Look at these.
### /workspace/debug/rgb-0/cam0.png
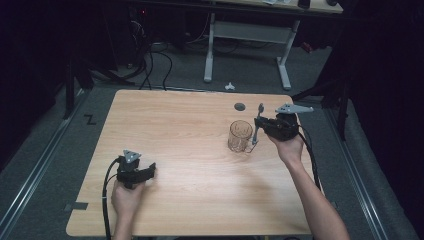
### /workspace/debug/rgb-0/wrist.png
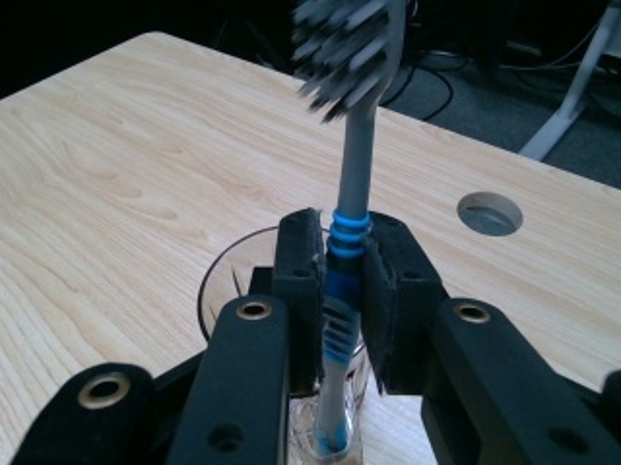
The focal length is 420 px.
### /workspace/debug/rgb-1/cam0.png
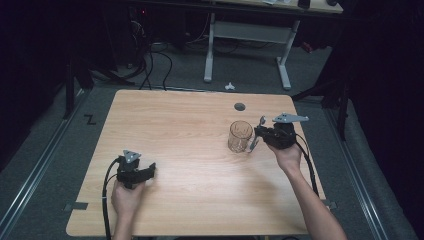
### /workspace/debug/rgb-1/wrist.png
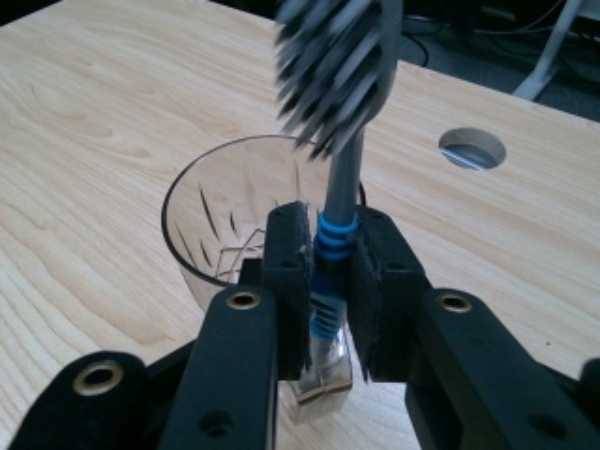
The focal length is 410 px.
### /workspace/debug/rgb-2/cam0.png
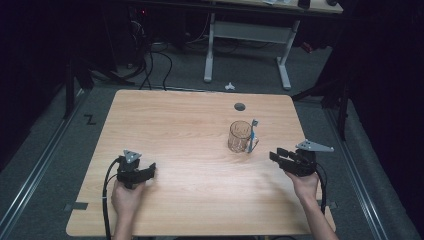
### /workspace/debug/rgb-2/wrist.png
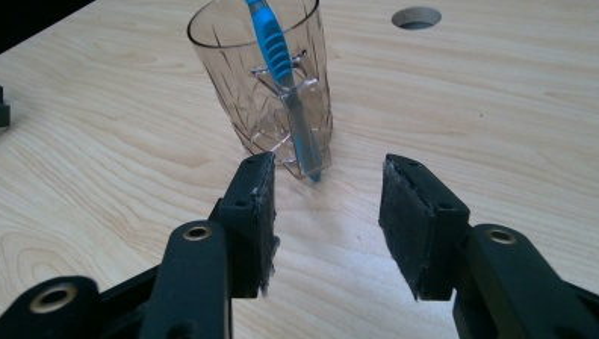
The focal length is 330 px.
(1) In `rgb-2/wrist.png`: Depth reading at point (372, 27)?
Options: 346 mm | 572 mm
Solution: 346 mm
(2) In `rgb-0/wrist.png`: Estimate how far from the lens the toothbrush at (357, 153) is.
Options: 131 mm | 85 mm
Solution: 85 mm
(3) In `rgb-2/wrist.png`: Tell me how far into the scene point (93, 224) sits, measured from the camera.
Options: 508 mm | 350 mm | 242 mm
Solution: 242 mm
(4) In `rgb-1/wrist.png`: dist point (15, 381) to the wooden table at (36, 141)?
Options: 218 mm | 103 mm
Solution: 218 mm
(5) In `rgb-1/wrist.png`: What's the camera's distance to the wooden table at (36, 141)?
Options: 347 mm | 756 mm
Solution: 347 mm
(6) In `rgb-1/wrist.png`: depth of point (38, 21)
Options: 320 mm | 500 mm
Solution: 500 mm
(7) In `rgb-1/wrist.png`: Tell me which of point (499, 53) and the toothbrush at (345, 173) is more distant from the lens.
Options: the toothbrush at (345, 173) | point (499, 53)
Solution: point (499, 53)
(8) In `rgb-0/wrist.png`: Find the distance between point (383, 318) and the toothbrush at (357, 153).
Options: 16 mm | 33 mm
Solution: 33 mm
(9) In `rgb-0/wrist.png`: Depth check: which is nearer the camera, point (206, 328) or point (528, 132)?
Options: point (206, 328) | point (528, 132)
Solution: point (206, 328)
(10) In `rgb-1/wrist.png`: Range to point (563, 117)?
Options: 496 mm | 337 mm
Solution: 337 mm
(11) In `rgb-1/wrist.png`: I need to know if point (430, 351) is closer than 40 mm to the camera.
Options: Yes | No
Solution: No
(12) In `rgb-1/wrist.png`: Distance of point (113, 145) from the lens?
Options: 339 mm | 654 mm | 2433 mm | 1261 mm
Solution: 339 mm
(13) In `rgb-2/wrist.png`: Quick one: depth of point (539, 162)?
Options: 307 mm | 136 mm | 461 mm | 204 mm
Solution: 204 mm
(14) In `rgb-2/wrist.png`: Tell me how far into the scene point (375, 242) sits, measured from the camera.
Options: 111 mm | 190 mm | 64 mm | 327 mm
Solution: 190 mm
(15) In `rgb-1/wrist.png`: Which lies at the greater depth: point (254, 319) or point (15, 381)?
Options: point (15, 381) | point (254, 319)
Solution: point (15, 381)
